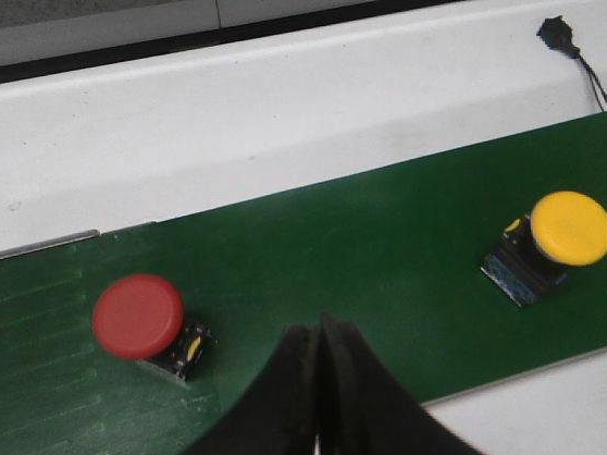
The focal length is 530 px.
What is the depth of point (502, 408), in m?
0.362
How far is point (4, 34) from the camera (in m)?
0.403
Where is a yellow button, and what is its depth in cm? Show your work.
Pixel: (570, 225)
Edge pixels: (572, 192), (572, 265)
Apparent size = 265 - 192 = 73 px
True size ≈ 3.6 cm
Distance = focal length * true size / apparent size = 530 * 3.6 / 73 = 26.1 cm
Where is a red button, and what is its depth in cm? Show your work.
Pixel: (137, 312)
Edge pixels: (93, 316), (182, 316)
Apparent size = 182 - 93 = 89 px
True size ≈ 3.9 cm
Distance = focal length * true size / apparent size = 530 * 3.9 / 89 = 23.2 cm
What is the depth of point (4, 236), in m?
0.388
